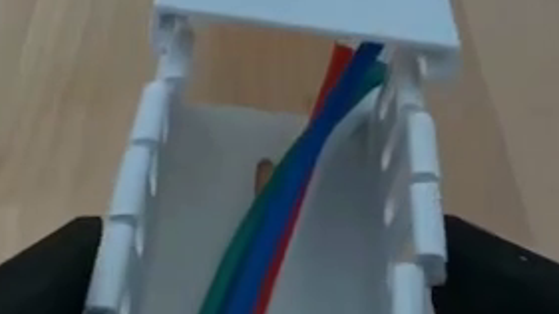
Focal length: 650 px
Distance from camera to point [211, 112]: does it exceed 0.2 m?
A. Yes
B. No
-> B
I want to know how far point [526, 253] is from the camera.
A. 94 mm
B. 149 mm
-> A
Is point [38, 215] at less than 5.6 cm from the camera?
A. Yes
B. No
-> B
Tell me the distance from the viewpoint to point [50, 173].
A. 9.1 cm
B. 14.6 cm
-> B
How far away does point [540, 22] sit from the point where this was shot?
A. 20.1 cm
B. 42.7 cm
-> A
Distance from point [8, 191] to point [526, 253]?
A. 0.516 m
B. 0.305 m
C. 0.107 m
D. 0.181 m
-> C
